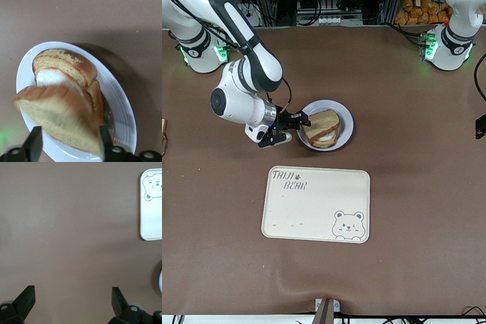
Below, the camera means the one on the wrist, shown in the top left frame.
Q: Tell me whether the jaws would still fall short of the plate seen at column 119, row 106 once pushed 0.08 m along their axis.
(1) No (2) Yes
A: (1) No
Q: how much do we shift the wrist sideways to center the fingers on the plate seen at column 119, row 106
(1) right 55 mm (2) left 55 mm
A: (1) right 55 mm
